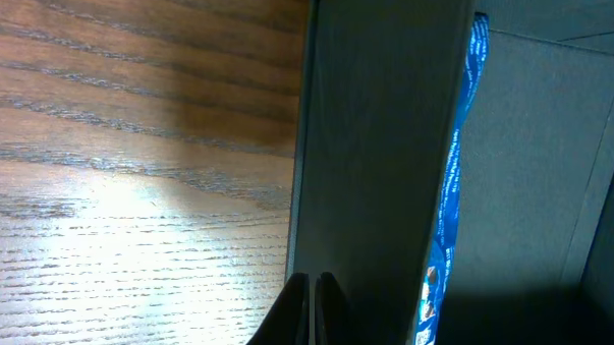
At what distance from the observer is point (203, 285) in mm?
139

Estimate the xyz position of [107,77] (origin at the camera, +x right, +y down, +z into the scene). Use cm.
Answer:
(-6.7, -3.2, 11.0)

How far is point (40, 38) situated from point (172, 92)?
0.133 feet

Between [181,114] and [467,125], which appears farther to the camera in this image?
[467,125]

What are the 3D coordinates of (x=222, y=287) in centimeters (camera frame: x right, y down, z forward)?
(-3.6, 4.9, 14.2)

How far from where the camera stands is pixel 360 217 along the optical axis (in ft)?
0.285

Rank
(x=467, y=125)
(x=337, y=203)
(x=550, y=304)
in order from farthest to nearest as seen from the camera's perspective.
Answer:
(x=550, y=304) → (x=467, y=125) → (x=337, y=203)

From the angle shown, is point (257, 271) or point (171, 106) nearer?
point (171, 106)

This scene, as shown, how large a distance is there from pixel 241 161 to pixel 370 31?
0.070 m

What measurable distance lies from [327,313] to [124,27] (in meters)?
0.108

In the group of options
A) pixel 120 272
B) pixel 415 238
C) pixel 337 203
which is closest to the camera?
pixel 415 238

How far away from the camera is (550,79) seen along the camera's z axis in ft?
0.534

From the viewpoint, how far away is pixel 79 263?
0.122 meters

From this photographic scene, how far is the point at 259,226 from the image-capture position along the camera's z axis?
0.458 feet

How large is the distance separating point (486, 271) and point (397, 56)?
15.7cm

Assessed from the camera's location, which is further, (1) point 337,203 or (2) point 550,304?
(2) point 550,304

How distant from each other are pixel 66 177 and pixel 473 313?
8.22 inches

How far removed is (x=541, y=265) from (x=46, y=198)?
24.7cm

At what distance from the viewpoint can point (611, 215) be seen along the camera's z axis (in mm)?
193

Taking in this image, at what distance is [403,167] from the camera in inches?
2.81

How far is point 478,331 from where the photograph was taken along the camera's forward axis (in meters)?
0.191

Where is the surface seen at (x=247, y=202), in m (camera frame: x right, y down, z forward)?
(-0.024, 0.012, 0.135)

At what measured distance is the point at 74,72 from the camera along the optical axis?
0.352ft
